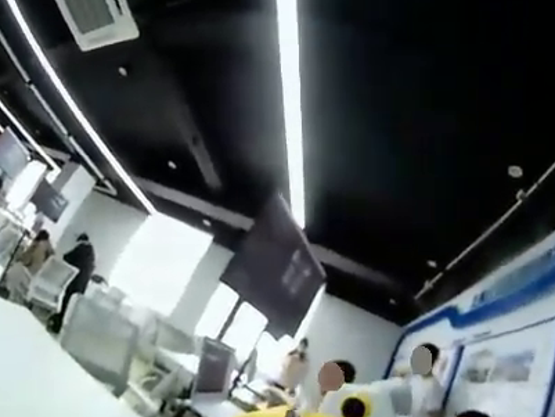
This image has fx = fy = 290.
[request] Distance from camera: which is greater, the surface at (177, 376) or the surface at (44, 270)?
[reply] surface at (44, 270)
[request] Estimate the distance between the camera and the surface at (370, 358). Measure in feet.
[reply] 13.2
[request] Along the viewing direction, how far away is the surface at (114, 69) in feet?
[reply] 8.2
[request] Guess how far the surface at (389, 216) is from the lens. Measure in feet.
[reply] 9.2
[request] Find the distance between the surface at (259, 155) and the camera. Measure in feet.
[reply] 9.9
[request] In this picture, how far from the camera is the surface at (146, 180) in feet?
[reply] 15.3
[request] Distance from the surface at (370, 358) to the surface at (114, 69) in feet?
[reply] 17.1
